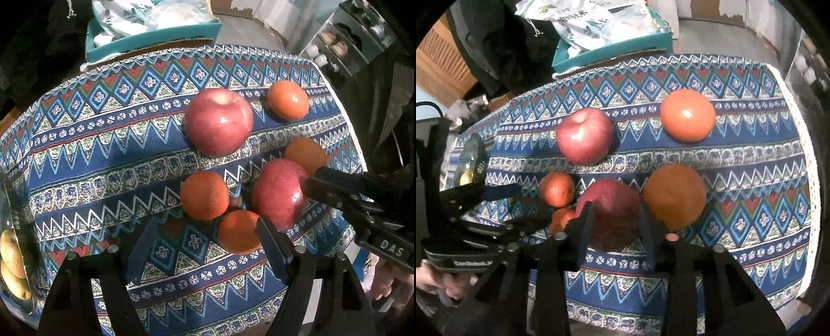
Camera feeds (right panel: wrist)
Seen from the camera, the teal box @ [612, 49] lies at a depth of 335 mm.
By my estimate, the spot at pixel [574, 192] is 197 mm from the camera.
The camera is separated from the spot at pixel [638, 70] by 227 mm.
In camera coordinates, the spot at pixel [558, 37] has a depth of 413 mm.
